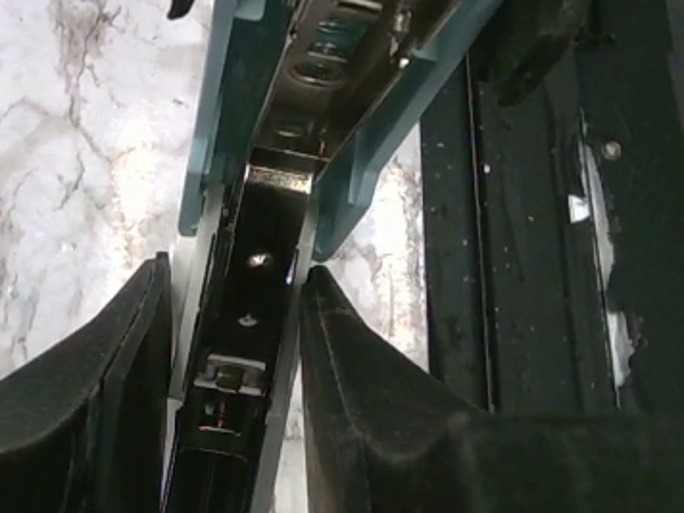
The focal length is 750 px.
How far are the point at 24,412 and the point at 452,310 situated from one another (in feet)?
1.126

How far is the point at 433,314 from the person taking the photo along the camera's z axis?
40.6cm

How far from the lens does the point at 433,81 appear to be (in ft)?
0.296

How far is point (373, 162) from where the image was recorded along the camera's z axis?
0.112 meters

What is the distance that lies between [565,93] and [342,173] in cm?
37.0

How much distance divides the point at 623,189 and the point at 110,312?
0.384 meters

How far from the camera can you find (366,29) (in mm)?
82

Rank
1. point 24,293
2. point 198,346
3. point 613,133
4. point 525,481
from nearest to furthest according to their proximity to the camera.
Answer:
point 525,481 → point 198,346 → point 24,293 → point 613,133

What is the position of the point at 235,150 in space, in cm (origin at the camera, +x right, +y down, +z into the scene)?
(-1.7, -1.7, 12.0)

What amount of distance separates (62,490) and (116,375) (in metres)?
0.025

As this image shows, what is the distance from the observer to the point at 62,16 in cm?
42.2

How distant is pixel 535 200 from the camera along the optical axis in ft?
1.422

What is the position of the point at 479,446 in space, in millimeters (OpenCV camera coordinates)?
(7, 10, 42)

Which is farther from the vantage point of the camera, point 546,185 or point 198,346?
point 546,185

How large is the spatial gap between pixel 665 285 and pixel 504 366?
10.4 centimetres

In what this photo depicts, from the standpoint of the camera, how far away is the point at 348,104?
0.099 metres

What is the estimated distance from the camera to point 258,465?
5.44 inches

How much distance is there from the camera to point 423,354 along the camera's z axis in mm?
399

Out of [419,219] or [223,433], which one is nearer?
[223,433]

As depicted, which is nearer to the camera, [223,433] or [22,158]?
[223,433]

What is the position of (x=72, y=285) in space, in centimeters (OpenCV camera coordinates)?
(-13.9, 1.5, 38.0)

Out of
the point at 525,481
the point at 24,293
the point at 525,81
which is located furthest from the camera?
the point at 24,293

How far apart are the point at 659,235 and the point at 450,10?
1.308 ft
